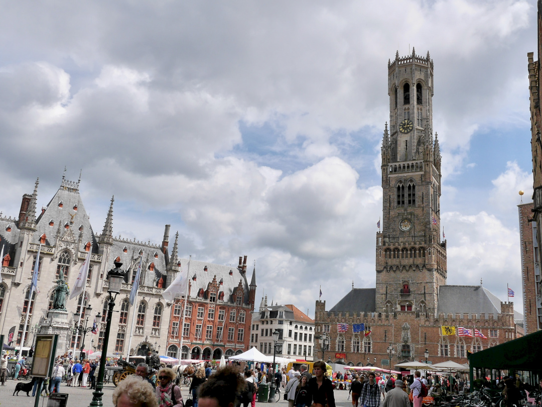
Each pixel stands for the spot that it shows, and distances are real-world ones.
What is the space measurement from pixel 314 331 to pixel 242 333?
37.2ft

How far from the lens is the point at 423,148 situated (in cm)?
7392

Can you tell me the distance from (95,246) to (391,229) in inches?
1584

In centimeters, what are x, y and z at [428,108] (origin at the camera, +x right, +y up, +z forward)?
(2531, 1520, 7818)

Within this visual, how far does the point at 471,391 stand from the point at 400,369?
93.1 feet

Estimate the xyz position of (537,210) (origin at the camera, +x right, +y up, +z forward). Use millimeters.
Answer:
(11041, -303, 19900)

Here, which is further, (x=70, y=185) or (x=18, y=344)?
(x=70, y=185)

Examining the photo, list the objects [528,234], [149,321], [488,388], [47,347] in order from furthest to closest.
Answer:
[149,321] > [528,234] > [488,388] > [47,347]

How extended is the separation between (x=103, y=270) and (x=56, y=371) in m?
35.7

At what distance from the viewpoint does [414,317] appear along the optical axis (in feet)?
215

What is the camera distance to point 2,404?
16.6m

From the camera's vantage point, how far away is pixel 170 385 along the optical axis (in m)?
8.48

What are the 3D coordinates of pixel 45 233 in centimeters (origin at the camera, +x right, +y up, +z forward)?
(-2377, -321, 5388)

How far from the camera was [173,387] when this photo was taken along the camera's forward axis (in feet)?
26.9

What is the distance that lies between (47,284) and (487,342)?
172ft

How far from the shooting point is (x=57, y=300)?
112 ft

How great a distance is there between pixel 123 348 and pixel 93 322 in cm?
448

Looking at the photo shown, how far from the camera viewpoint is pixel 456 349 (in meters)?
62.7

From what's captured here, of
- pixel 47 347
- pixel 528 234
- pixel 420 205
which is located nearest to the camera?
pixel 47 347

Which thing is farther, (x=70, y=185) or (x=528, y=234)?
(x=70, y=185)

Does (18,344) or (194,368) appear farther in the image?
(18,344)

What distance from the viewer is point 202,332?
215ft

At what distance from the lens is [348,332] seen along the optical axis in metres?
69.3
